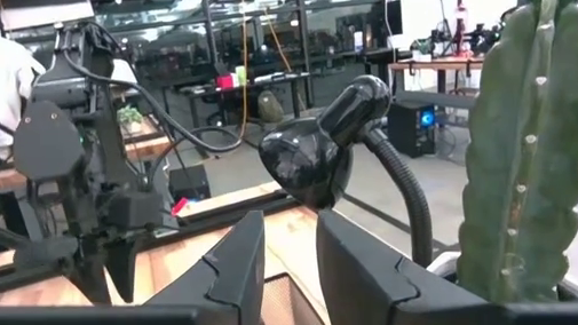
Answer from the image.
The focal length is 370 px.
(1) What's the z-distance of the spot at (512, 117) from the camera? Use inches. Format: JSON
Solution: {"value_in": 9.6}
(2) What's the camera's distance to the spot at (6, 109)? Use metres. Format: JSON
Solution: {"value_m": 1.519}
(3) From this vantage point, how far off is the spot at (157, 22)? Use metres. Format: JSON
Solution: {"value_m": 4.086}
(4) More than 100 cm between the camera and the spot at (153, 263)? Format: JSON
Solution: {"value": false}
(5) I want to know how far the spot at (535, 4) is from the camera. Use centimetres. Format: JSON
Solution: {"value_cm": 22.8}
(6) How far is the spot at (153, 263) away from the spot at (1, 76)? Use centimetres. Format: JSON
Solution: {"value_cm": 141.5}
